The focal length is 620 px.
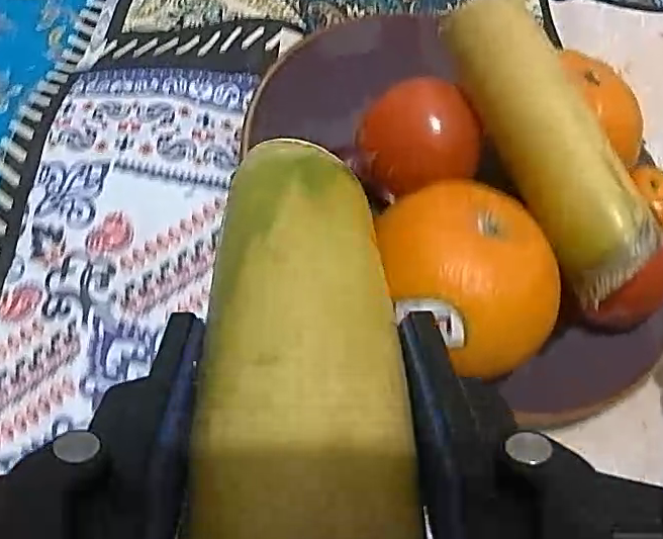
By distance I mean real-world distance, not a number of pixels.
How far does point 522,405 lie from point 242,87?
0.159m

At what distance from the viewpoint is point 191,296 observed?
204 mm

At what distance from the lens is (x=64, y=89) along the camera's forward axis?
0.766 ft

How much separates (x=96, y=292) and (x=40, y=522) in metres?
0.134

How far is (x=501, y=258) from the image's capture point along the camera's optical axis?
170 mm

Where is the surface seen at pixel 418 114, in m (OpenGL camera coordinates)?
(0.030, 0.052, -0.207)

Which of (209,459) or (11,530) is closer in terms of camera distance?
(11,530)

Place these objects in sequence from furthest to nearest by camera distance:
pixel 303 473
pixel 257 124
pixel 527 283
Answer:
pixel 257 124 → pixel 527 283 → pixel 303 473

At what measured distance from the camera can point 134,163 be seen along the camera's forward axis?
21.4 cm

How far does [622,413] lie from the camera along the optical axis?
214mm

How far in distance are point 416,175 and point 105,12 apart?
178 mm

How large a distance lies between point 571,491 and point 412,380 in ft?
0.119

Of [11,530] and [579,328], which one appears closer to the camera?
[11,530]

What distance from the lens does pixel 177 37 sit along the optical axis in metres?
0.264

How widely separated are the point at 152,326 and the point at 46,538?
0.446 ft

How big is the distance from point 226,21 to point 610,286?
0.198 m

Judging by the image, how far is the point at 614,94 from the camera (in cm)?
22.4

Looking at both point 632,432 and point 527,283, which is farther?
point 632,432

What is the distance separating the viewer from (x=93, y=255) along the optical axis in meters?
0.196

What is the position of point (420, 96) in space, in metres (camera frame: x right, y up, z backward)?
(0.031, 0.059, -0.209)

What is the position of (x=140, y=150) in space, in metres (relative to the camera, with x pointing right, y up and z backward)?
(-0.069, 0.042, -0.216)

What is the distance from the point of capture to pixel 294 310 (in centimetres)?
10.5

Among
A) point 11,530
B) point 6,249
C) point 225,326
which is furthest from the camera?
point 6,249
